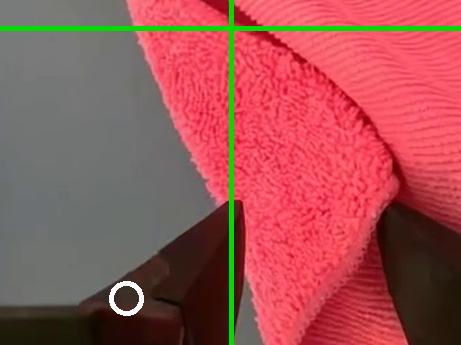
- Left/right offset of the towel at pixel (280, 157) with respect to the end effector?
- 0.3 in to the left
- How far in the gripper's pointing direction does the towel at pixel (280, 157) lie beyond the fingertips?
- 0.5 in
